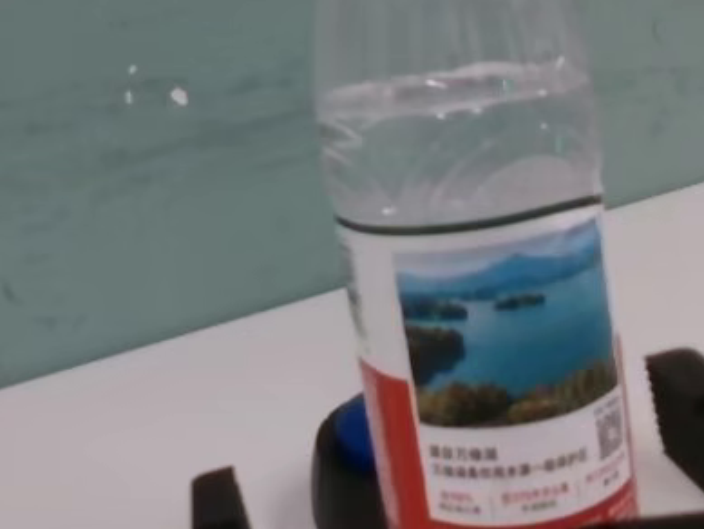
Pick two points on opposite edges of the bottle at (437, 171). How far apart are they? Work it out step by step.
Actual size ≈ 5.8 cm
Endpoints: (328, 186), (597, 150)
Apparent size = √((597 − 328)² + (186 − 150)²) = 271 px
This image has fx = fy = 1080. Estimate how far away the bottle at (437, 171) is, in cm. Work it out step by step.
Depth = focal length × actual size ÷ apparent size = 1080 × 5.8 ÷ 271 = 23.1 cm
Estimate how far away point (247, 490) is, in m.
0.400
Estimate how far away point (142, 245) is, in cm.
55.7
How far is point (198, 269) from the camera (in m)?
0.571
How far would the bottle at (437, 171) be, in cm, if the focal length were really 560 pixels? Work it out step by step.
Depth = focal length × actual size ÷ apparent size = 560 × 5.8 ÷ 271 = 12.0 cm
